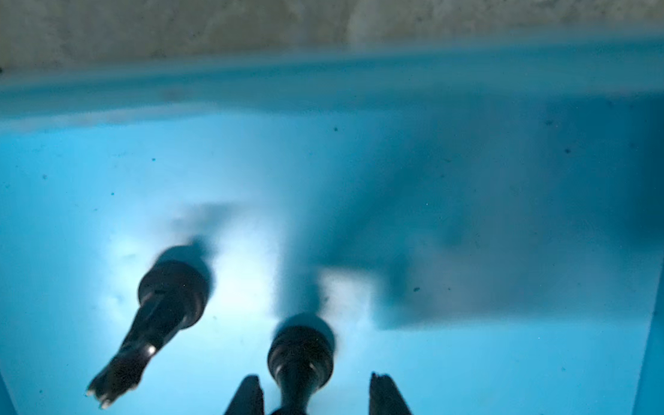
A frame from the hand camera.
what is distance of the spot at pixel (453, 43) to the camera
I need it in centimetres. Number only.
8.4
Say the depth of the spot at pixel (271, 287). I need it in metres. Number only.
0.108
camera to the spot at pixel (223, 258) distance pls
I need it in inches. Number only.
4.2
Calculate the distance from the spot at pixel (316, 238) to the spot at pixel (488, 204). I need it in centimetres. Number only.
4.1
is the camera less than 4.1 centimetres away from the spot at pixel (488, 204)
no
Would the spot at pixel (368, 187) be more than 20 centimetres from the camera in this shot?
no
